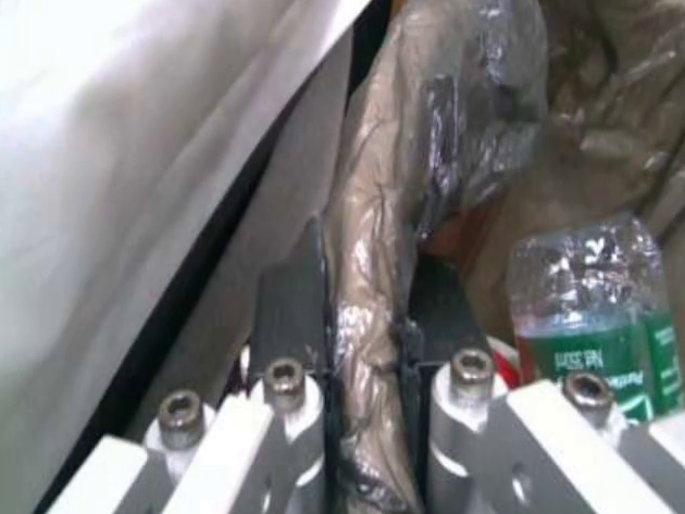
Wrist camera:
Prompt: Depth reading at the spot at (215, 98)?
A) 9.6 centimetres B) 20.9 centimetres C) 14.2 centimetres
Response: C) 14.2 centimetres

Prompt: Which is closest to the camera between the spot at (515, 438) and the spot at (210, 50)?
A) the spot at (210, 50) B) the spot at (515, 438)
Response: B) the spot at (515, 438)

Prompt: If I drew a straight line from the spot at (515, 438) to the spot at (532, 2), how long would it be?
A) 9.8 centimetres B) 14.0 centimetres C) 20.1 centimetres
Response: A) 9.8 centimetres

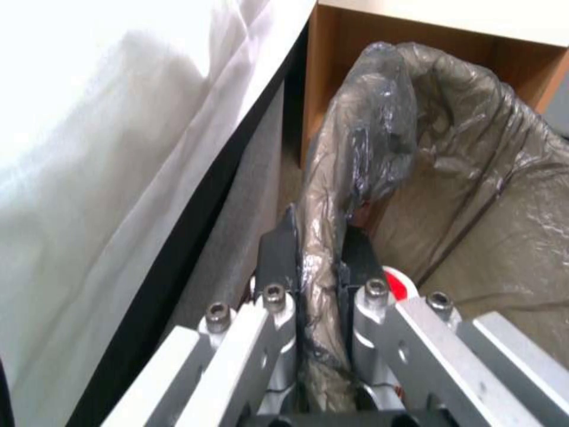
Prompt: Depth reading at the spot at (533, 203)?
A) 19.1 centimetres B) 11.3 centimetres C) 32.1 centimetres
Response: A) 19.1 centimetres

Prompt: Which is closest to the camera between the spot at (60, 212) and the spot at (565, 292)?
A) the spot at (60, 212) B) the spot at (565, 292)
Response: A) the spot at (60, 212)

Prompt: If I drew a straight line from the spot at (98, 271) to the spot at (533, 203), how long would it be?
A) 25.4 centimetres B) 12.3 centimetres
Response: A) 25.4 centimetres

